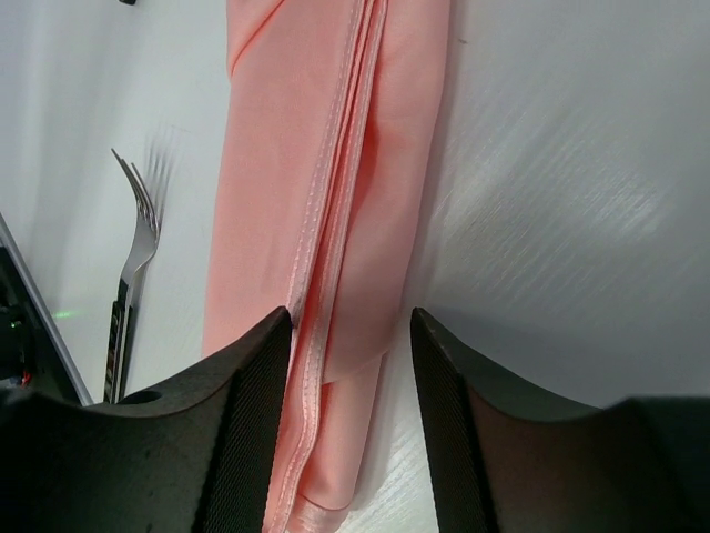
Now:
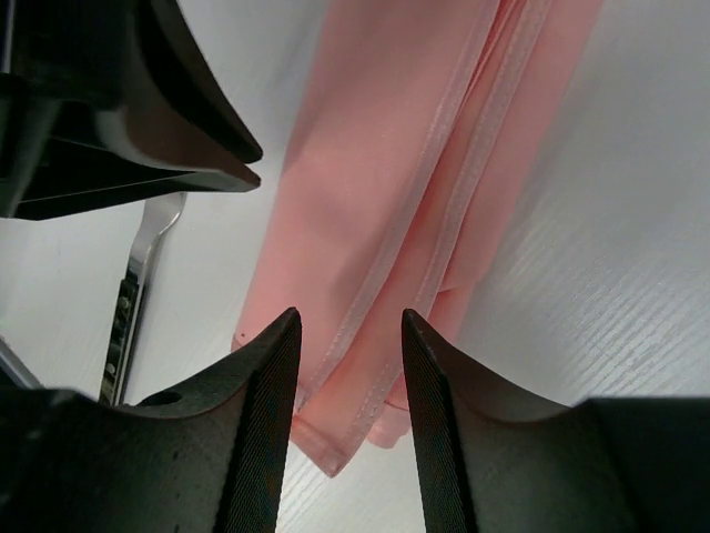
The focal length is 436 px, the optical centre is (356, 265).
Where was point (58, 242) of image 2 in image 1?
[86, 259]
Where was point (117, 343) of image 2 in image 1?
[112, 353]
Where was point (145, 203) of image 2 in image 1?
[133, 237]
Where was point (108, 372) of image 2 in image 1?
[108, 376]
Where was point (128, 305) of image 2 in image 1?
[117, 323]
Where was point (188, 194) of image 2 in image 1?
[160, 231]
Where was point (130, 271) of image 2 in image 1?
[120, 294]
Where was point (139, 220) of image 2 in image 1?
[131, 250]
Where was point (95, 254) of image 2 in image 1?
[107, 274]
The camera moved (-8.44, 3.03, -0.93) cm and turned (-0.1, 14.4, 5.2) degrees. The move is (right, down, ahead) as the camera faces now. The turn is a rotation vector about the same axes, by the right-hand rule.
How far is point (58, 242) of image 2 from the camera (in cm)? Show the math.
Match in image 1: (86, 259)
Lens distortion: small
Without the rotation = (86, 259) rotated by (0.1, -14.4, -5.2) degrees = (-97, 293)
Shift in x = -97 - 58 = -155 px
Pixels from centre = -97 - 356 = -453 px
Depth = (focal length * move right - pixels from centre * move ahead) / shift = (436 * (-8.44) - (-453) * (-0.93)) / (-155) = (-3679.84 - 421.29) / (-155) = -4101.13 / (-155) = 26.5 cm
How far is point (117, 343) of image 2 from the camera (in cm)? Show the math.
Match in image 1: (112, 353)
Lens distortion: small
Without the rotation = (112, 353) rotated by (0.1, -14.4, -5.2) degrees = (-47, 402)
Shift in x = -47 - 117 = -164 px
Pixels from centre = -47 - 356 = -403 px
Depth = (focal length * move right - pixels from centre * move ahead) / shift = (436 * (-8.44) - (-403) * (-0.93)) / (-164) = (-3679.84 - 374.79) / (-164) = -4054.63 / (-164) = 24.7 cm
